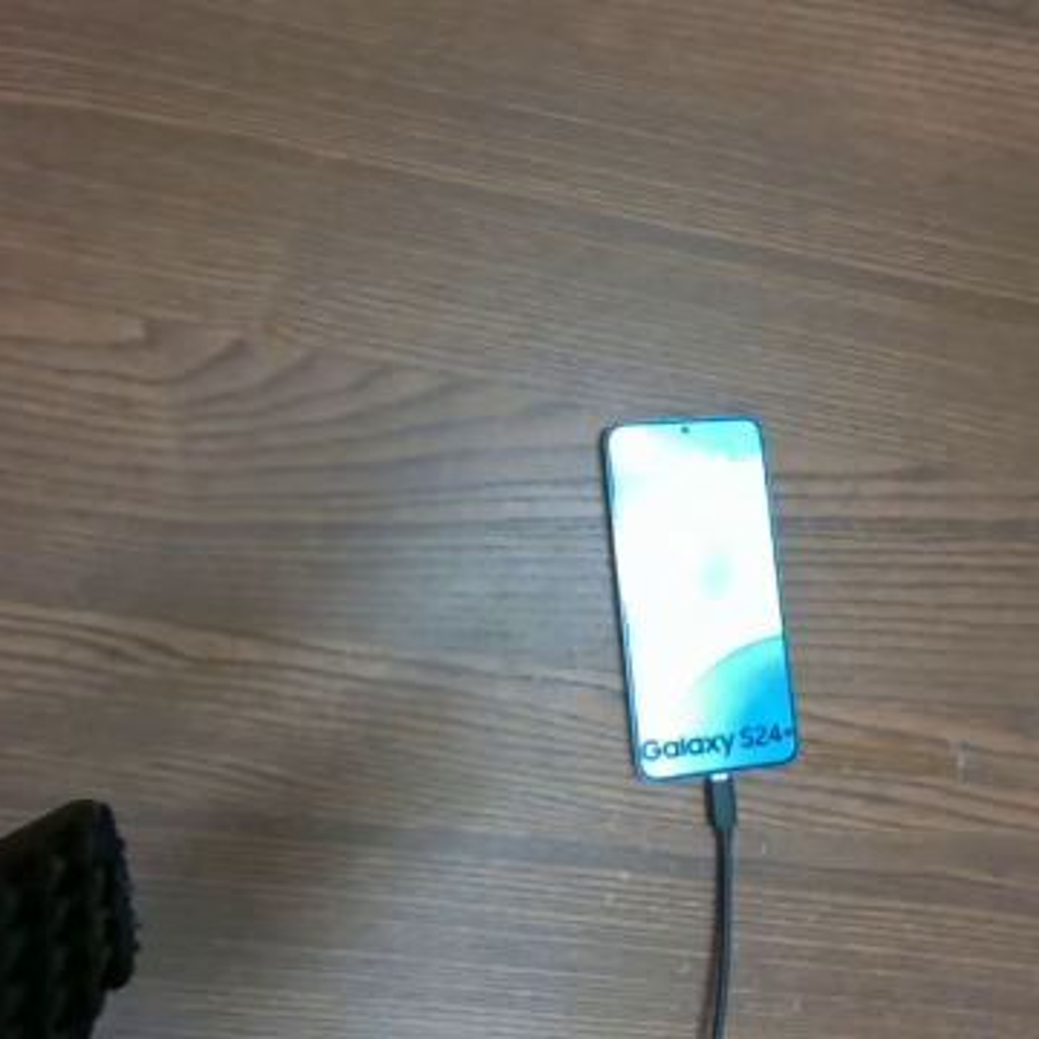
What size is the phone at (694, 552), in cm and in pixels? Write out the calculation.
True size ≈ 15.7 cm
Edges: (681, 420), (718, 773)
Apparent size = √((718 − 681)² + (773 − 420)²) = 355 px
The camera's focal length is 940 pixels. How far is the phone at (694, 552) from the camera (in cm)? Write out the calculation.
Distance = focal length × true size ÷ apparent size = 940 × 15.7 ÷ 355 = 41.6 cm
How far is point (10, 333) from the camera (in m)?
0.378
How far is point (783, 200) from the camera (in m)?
0.459
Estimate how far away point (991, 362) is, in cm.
47.2
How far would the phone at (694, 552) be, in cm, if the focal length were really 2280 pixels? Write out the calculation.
Distance = focal length × true size ÷ apparent size = 2280 × 15.7 ÷ 355 = 100.8 cm
